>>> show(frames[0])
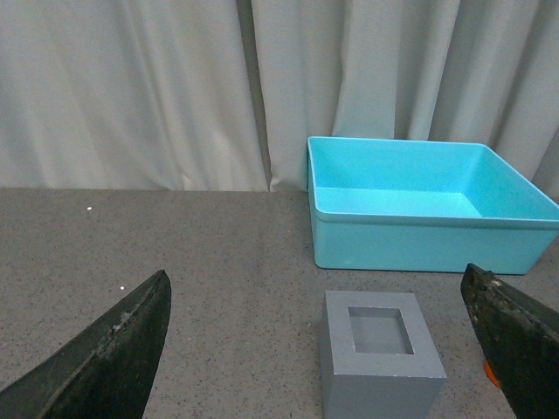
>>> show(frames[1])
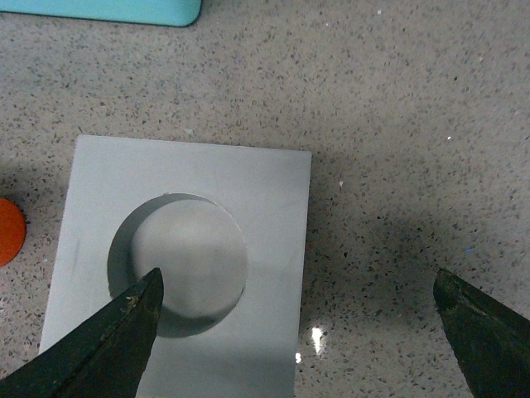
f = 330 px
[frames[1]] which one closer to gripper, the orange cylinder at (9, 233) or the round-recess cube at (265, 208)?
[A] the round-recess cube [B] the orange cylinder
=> A
